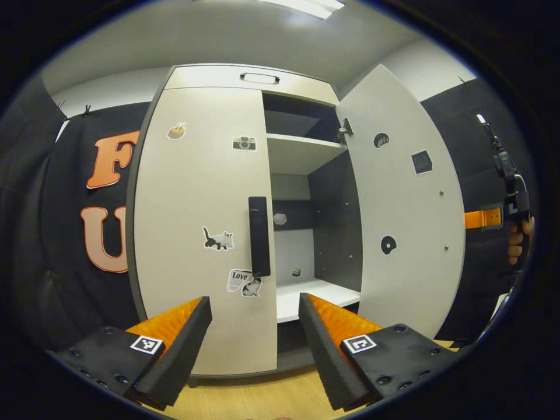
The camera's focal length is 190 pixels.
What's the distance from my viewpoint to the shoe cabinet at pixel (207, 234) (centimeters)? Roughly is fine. 29 cm
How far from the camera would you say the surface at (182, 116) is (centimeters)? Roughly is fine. 31 cm
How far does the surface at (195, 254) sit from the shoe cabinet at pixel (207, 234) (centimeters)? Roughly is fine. 4 cm
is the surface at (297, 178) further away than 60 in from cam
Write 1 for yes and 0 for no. 0
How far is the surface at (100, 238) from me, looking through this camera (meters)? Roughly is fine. 0.48 m
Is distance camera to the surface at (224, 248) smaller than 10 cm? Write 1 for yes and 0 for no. 0
